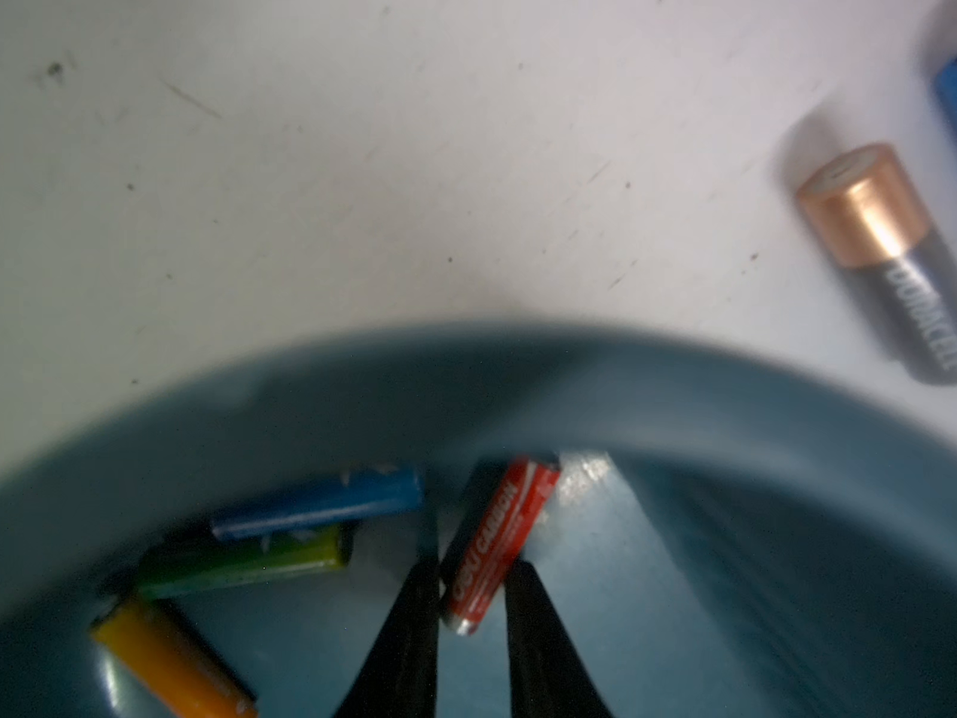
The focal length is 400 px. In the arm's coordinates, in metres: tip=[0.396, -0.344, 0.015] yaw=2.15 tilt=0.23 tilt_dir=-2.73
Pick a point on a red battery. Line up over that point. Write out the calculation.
Red battery: pixel (495, 540)
Spot straight below the gripper: (478, 582)
Error right in the image ≈ 0.004 m
Error up in the image ≈ 0.013 m
Image right, in the arm's axes = (cos(yaw), sin(yaw)) = (cos(2.15), sin(2.15)) = (-0.547, 0.837)
Image up, in the arm's axes = (-sin(yaw), cos(yaw)) = (-0.837, -0.547)
Move = error right · image right + error up · image up = 0.004 · (-0.547, 0.837) + 0.013 · (-0.837, -0.547) = (-0.013, -0.004) m
Target = tip + move = (0.396, -0.344) + (-0.013, -0.004) = (0.383, -0.348) m
Length of the move = √((-0.013)² + (-0.004)²) = 0.014 m
Lined up already (within 0.02 m)? 0.014 < 0.02, so yes
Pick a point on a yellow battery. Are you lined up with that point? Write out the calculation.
Yellow battery: pixel (169, 659)
Spot straight below the gripper: (478, 582)
Error right in the image ≈ -0.071 m
Error up in the image ≈ -0.014 m
Image right, in the arm's axes = (cos(yaw), sin(yaw)) = (cos(2.15), sin(2.15)) = (-0.547, 0.837)
Image up, in the arm's axes = (-sin(yaw), cos(yaw)) = (-0.837, -0.547)
Move = error right · image right + error up · image up = -0.071 · (-0.547, 0.837) + (-0.014) · (-0.837, -0.547) = (0.051, -0.052) m
Target = tip + move = (0.396, -0.344) + (0.051, -0.052) = (0.447, -0.396) m
Length of the move = √(0.051² + (-0.052)²) = 0.073 m
Lined up (within 0.02 m)? 0.073 ≥ 0.02, so no
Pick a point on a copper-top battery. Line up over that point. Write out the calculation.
Copper-top battery: pixel (896, 261)
Spot straight below the gripper: (478, 582)
Error right in the image ≈ 0.077 m
Error up in the image ≈ 0.069 m
Image right, in the arm's axes = (cos(yaw), sin(yaw)) = (cos(2.15), sin(2.15)) = (-0.547, 0.837)
Image up, in the arm's axes = (-sin(yaw), cos(yaw)) = (-0.837, -0.547)
Move = error right · image right + error up · image up = 0.077 · (-0.547, 0.837) + 0.069 · (-0.837, -0.547) = (-0.100, 0.027) m
Target = tip + move = (0.396, -0.344) + (-0.100, 0.027) = (0.296, -0.317) m
Length of the move = √((-0.100)² + 0.027²) = 0.104 m
Lined up already (within 0.02 m)? 0.104 ≥ 0.02, so no
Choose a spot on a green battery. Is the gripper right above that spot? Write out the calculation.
Green battery: pixel (244, 563)
Spot straight below the gripper: (478, 582)
Error right in the image ≈ -0.050 m
Error up in the image ≈ 0.011 m
Image right, in the arm's axes = (cos(yaw), sin(yaw)) = (cos(2.15), sin(2.15)) = (-0.547, 0.837)
Image up, in the arm's axes = (-sin(yaw), cos(yaw)) = (-0.837, -0.547)
Move = error right · image right + error up · image up = -0.050 · (-0.547, 0.837) + 0.011 · (-0.837, -0.547) = (0.018, -0.048) m
Target = tip + move = (0.396, -0.344) + (0.018, -0.048) = (0.414, -0.392) m
Length of the move = √(0.018² + (-0.048)²) = 0.051 m
Lined up (within 0.02 m)? 0.051 ≥ 0.02, so no
